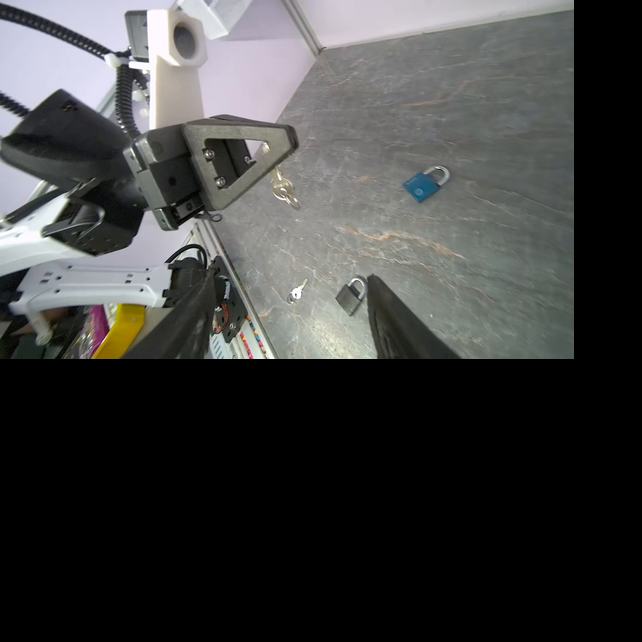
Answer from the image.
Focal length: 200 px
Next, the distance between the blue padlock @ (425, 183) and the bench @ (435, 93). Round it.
0.19m

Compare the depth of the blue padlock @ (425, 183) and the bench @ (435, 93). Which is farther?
That would be the bench.

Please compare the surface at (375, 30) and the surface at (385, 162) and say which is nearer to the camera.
Closer: the surface at (385, 162)

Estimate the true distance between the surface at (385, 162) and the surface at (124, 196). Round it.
Approximately 0.40m.

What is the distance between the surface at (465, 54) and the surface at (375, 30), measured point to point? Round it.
Roughly 0.27m.

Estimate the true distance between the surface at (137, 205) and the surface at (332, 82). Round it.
It's about 0.57m.

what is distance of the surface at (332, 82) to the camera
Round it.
The surface at (332, 82) sits about 0.61m away.

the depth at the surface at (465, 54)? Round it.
Roughly 0.39m.

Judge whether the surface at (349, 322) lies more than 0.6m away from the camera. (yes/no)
No.

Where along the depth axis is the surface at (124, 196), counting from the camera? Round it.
0.20m.

